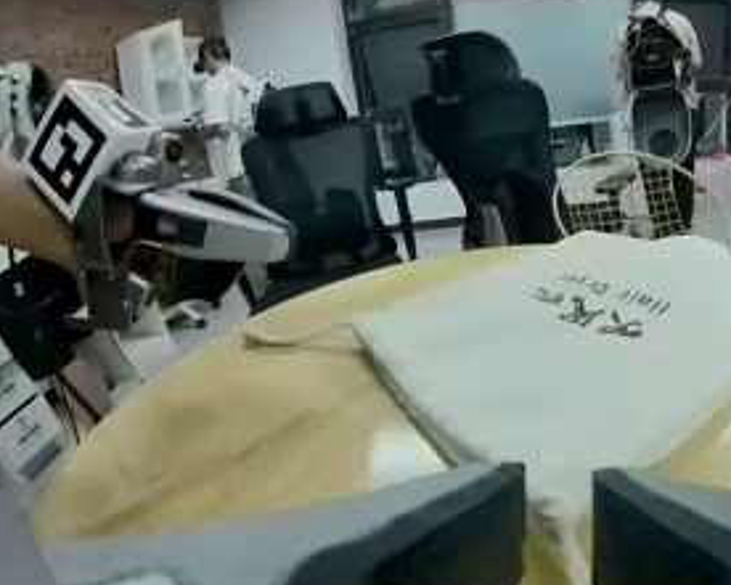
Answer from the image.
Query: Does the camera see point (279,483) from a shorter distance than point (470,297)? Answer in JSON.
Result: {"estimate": true}
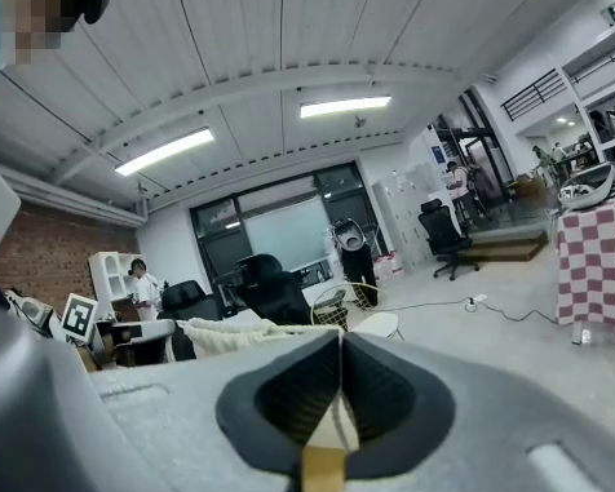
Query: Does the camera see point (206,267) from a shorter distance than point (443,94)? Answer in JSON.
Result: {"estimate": false}
